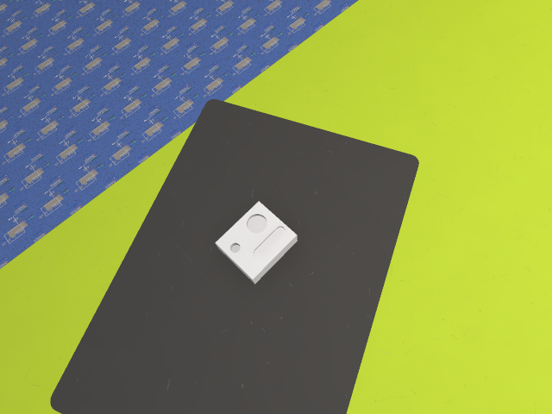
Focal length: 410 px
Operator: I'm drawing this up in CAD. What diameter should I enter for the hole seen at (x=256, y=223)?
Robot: 3 centimeters
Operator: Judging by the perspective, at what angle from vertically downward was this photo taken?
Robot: 23 degrees
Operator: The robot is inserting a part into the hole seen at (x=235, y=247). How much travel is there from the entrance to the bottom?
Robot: 1 centimeter
